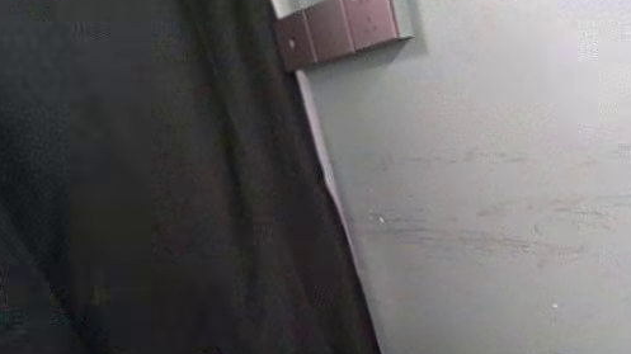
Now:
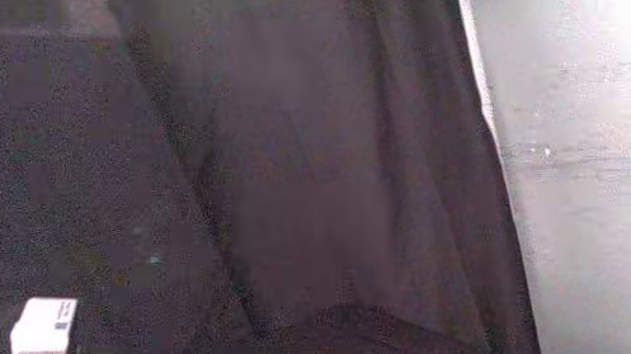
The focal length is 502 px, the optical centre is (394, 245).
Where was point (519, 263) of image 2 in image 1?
[366, 311]
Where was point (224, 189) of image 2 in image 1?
[75, 267]
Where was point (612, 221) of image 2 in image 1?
[436, 279]
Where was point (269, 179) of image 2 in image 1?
[123, 253]
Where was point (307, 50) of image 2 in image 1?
[157, 132]
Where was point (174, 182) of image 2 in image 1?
[19, 265]
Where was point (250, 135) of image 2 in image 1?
[101, 213]
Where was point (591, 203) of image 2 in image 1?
[419, 264]
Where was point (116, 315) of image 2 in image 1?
out of view
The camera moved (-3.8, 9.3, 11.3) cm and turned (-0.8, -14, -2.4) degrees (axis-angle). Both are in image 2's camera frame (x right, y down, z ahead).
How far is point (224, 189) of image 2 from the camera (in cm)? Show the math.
Match in image 1: (75, 267)
Lens distortion: small
Corrected for the turn = (75, 267) rotated by (0.8, 14, 2.4) degrees = (226, 248)
Parallax in y = 248 − 189 = 59 px
Pixels from centre = 248 − 245 = 3 px
Depth = (focal length × move down − pixels from centre × move ahead) ÷ parallax = (502 × 9.3 − 3 × 11.3) ÷ 59 = (4668.6 − 33.9) ÷ 59 = 4634.7 ÷ 59 = 78.6 cm
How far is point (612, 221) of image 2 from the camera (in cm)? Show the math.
Match in image 1: (436, 279)
Lens distortion: small
Corrected for the turn = (436, 279) rotated by (0.8, 14, 2.4) degrees = (563, 278)
Parallax in y = 278 − 221 = 57 px
Pixels from centre = 278 − 245 = 33 px
Depth = (focal length × move down − pixels from centre × move ahead) ÷ parallax = (502 × 9.3 − 33 × 11.3) ÷ 57 = (4668.6 − 372.9) ÷ 57 = 4295.7 ÷ 57 = 75.4 cm
